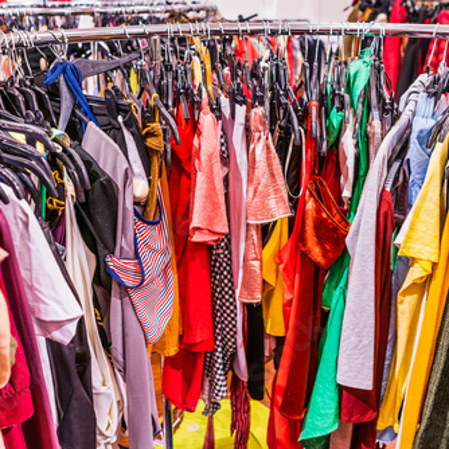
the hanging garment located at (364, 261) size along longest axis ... 2.3ft
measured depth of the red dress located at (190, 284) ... 5.8ft
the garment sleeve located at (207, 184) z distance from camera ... 5.3ft
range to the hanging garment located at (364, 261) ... 5.2ft
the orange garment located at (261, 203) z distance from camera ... 5.5ft
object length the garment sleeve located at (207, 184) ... 1.0ft
